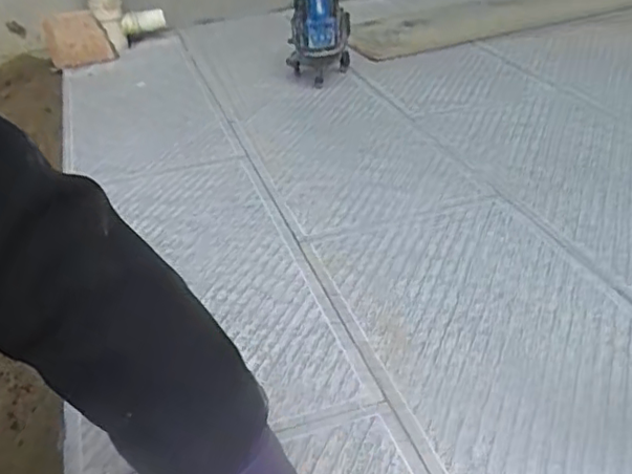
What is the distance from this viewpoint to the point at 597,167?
3.311ft

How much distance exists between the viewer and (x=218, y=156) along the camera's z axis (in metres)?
1.11

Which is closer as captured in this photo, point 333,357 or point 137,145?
point 333,357

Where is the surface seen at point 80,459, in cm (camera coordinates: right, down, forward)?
(-21.7, 20.5, 59.0)

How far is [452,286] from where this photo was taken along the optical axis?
30.69 inches

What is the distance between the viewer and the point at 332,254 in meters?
0.85

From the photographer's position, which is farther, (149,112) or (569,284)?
(149,112)

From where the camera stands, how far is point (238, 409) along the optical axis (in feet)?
1.27

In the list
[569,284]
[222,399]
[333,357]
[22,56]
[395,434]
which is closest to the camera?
[222,399]

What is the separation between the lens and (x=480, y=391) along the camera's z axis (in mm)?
637

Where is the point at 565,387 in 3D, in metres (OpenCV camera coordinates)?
(0.242, 0.146, 0.636)

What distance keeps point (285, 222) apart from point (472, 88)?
64.3cm

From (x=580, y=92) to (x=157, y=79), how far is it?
839mm

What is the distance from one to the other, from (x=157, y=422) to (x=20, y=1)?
1557 mm

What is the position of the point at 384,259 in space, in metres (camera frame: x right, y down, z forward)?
(0.085, 0.028, 0.822)

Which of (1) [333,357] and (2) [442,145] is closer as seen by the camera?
(1) [333,357]

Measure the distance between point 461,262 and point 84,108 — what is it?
0.92 m

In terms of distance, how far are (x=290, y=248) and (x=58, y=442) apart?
372 mm

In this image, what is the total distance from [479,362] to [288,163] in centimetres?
49.6

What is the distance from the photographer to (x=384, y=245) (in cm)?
84.3

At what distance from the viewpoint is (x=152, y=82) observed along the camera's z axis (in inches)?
55.25

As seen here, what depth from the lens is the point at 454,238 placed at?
86.9cm

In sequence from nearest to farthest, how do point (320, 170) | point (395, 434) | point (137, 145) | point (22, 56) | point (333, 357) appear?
point (395, 434), point (333, 357), point (320, 170), point (137, 145), point (22, 56)
